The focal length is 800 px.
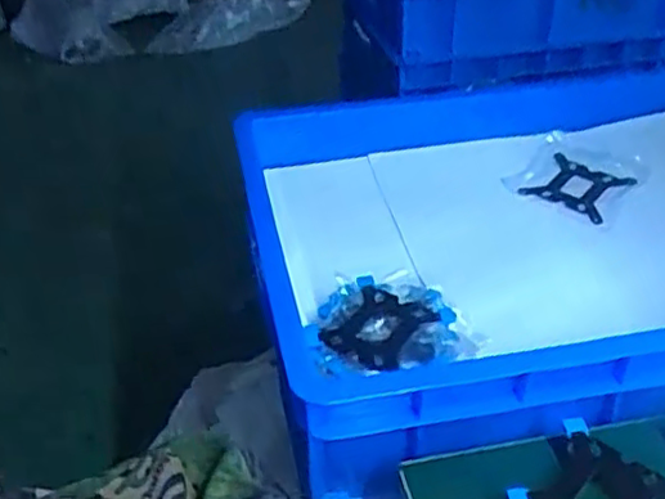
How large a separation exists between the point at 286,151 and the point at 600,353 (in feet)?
1.28

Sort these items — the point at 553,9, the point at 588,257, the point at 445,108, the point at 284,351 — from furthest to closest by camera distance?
1. the point at 553,9
2. the point at 445,108
3. the point at 588,257
4. the point at 284,351

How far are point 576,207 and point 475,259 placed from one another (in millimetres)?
141

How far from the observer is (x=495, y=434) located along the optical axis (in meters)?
0.58

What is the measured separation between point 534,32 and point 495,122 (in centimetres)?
45.4

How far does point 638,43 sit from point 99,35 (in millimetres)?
1948

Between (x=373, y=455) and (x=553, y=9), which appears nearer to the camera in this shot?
(x=373, y=455)

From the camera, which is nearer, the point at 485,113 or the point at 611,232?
the point at 611,232

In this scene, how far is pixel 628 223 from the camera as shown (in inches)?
30.61

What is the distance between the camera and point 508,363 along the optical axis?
0.54 m

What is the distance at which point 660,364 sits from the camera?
56.9cm

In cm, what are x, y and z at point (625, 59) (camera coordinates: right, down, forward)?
(44.8, -29.0, 124.1)

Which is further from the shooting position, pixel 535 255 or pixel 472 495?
pixel 535 255

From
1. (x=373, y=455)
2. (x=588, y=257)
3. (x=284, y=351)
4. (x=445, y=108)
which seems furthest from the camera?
(x=445, y=108)

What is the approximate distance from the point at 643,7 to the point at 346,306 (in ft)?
2.72

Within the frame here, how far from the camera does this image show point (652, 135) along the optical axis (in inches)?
34.95

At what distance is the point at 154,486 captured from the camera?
390 mm

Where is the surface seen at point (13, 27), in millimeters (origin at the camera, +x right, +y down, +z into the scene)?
(-1046, -728, 2567)

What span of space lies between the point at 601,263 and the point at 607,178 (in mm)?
124

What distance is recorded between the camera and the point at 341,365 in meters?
0.58

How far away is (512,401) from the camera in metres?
0.56

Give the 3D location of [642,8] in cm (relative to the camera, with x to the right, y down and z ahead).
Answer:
(45.9, -35.8, 120.4)

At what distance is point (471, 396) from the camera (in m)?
0.55
